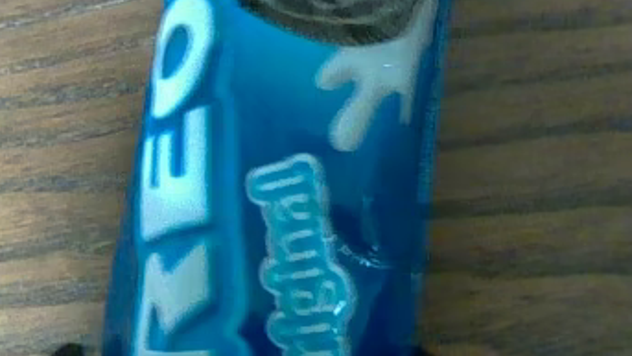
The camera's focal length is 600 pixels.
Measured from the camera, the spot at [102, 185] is 12 centimetres away.
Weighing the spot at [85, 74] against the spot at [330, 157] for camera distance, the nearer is the spot at [330, 157].
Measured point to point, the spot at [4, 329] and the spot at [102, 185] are 4 centimetres apart.
